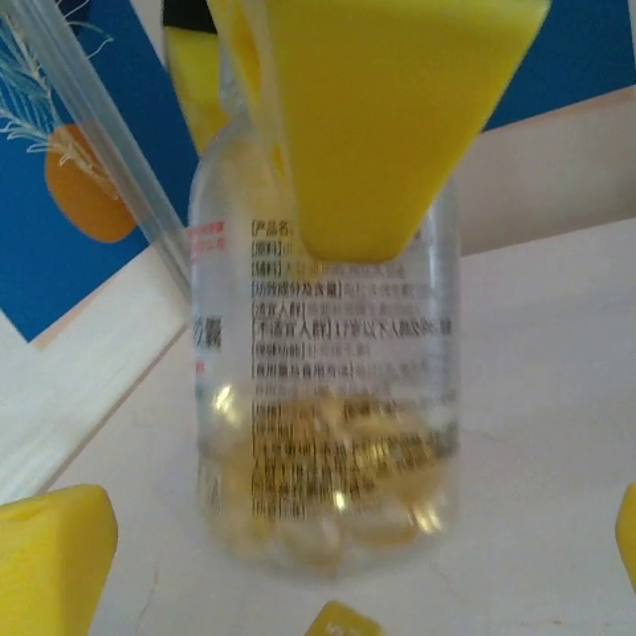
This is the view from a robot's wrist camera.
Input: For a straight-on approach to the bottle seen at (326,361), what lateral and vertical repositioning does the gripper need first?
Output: 6 mm to the left; 33 mm up
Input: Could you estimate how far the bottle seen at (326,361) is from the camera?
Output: 77 mm
